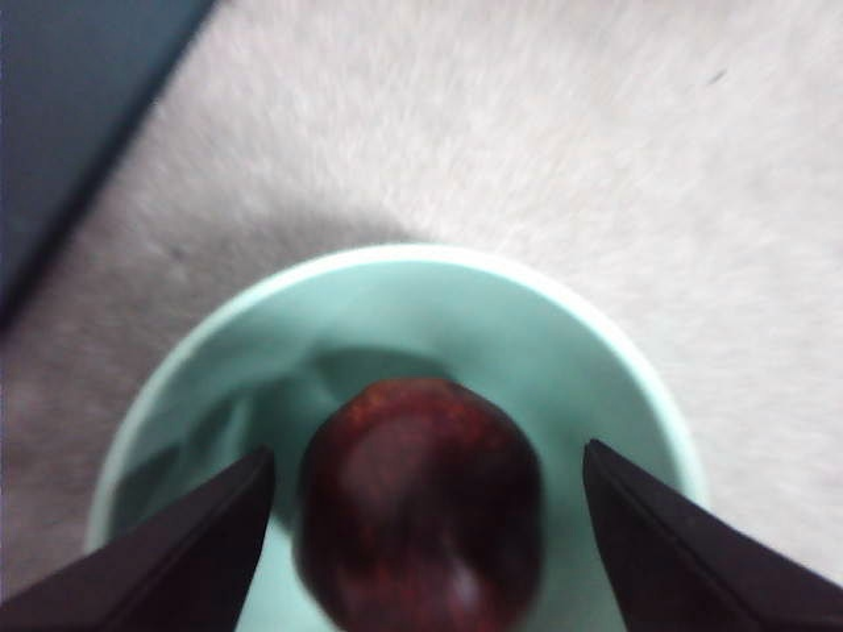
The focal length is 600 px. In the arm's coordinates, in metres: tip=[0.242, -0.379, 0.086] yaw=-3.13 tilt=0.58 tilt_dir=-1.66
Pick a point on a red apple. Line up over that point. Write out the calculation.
Red apple: at (416, 536)
Where the gripper would land: (436, 460)
Offset right in the image ≈ -0.004 m
Offset up in the image ≈ -0.013 m
Image right, in the arm's axes = (cos(yaw), sin(yaw)) = (cos(-3.13), sin(-3.13)) = (-1.000, -0.012)
Image up, in the arm's axes = (-sin(yaw), cos(yaw)) = (0.012, -1.000)
Move = offset right · image right + offset up · image up = -0.004 · (-1.000, -0.012) + (-0.013) · (0.012, -1.000) = (0.004, 0.013) m
New position = tip + move = (0.242, -0.379) + (0.004, 0.013) = (0.246, -0.366) m
Length of the move = √(0.004² + 0.013²) = 0.014 m
Lined up already (within 0.02 m)? 0.014 < 0.02, so yes
